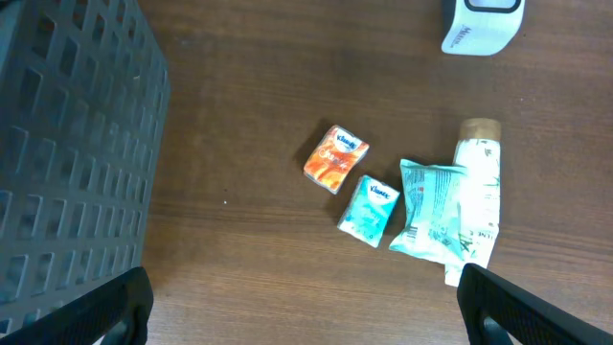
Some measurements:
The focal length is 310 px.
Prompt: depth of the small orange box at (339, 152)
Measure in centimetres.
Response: roughly 39.6cm

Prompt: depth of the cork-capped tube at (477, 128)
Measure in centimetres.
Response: roughly 38.9cm

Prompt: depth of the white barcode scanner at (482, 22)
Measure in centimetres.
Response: roughly 40.2cm

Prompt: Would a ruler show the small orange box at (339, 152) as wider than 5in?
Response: no

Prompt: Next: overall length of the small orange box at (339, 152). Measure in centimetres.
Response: roughly 7.8cm

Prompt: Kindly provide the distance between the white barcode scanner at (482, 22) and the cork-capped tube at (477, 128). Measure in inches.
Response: roughly 5.6in

